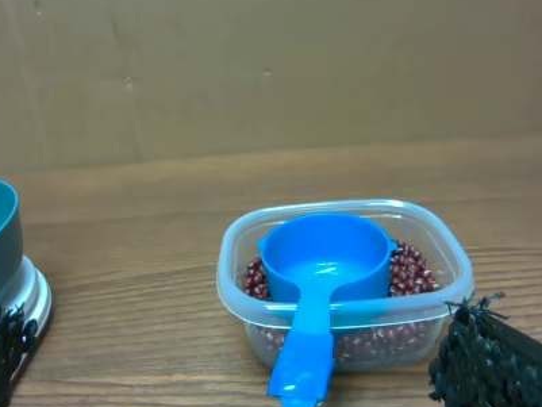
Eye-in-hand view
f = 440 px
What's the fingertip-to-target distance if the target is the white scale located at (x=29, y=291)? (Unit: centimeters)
30.5

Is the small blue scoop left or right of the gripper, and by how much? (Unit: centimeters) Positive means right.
6.8

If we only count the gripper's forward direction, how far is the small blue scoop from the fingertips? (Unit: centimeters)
21.1

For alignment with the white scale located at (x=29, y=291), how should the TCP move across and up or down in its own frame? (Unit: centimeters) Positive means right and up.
-16.5, -16.1

